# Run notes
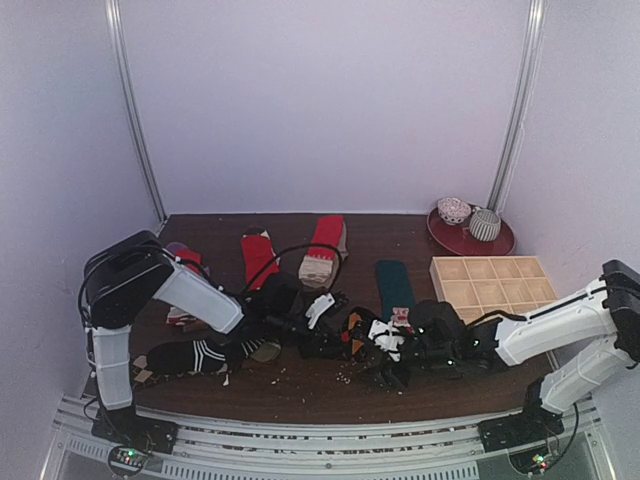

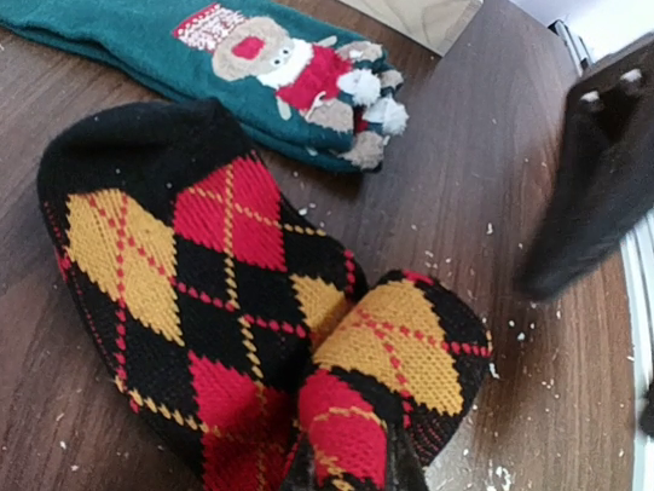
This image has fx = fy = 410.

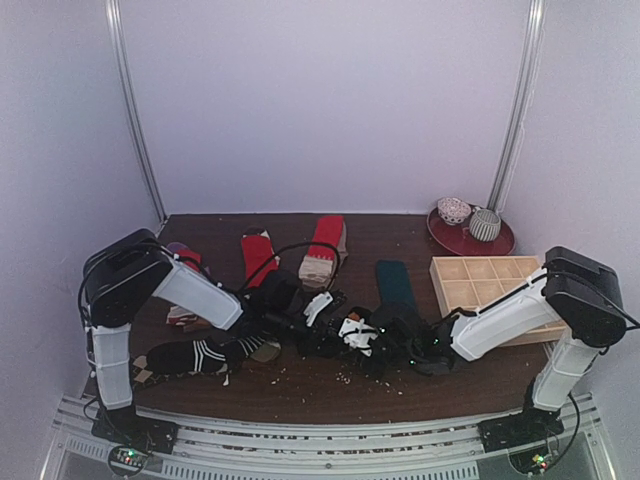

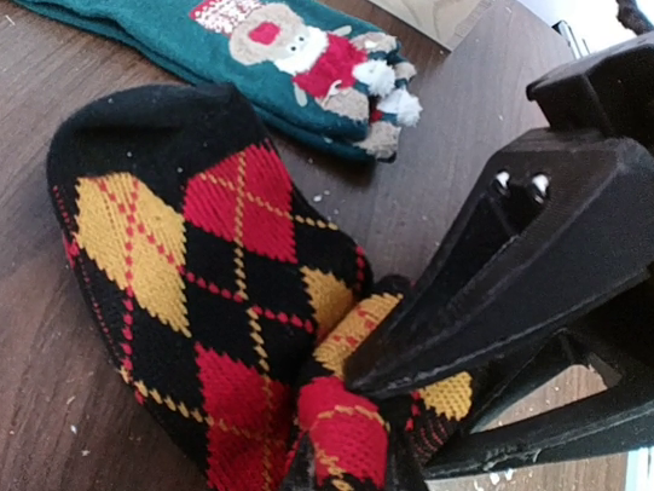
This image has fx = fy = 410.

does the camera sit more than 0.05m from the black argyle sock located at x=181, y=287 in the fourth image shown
yes
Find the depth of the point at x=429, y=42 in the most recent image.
0.237m
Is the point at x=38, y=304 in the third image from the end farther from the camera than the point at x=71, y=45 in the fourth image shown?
no
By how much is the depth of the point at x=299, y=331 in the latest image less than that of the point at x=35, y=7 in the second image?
0.026m
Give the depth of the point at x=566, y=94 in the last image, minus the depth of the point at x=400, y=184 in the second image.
-0.084m
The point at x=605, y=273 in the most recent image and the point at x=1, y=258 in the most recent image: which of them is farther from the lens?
the point at x=1, y=258 in the most recent image
